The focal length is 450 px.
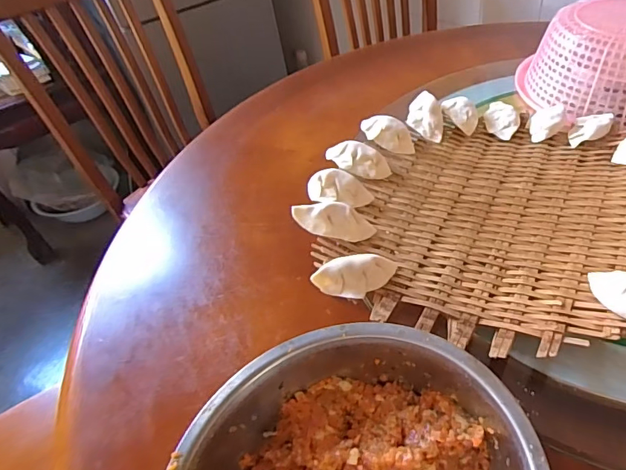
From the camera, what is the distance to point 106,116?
4.102 feet

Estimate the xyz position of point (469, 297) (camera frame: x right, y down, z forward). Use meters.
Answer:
(0.141, 0.056, 0.386)

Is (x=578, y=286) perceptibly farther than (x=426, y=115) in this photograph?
No

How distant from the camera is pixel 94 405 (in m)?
0.449

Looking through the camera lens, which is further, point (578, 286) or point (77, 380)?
point (77, 380)

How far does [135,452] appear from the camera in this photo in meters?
0.412

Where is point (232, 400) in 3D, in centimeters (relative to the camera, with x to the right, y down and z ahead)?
(-5.2, 11.7, 34.0)

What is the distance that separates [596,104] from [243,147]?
509 mm

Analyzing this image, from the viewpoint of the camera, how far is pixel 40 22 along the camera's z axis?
3.608ft

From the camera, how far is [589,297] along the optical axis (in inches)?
13.84

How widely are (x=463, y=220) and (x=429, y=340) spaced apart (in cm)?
17.3

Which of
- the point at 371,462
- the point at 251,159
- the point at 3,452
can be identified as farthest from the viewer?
the point at 3,452

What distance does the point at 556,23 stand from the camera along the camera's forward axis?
578 mm

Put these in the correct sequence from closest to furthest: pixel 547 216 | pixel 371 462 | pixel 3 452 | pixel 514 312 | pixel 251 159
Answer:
pixel 371 462 → pixel 514 312 → pixel 547 216 → pixel 251 159 → pixel 3 452

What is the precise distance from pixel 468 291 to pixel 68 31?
1.116 metres

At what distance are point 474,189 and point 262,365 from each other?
302 mm

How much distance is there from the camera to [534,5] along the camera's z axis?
1.260 m

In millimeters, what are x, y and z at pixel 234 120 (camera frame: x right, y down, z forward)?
(-122, -194, 806)

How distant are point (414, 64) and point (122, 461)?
0.765 m

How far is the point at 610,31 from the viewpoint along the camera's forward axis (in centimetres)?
51.8

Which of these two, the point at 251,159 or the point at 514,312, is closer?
the point at 514,312

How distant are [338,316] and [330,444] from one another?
0.151 metres

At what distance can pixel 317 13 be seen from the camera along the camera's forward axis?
1242 mm
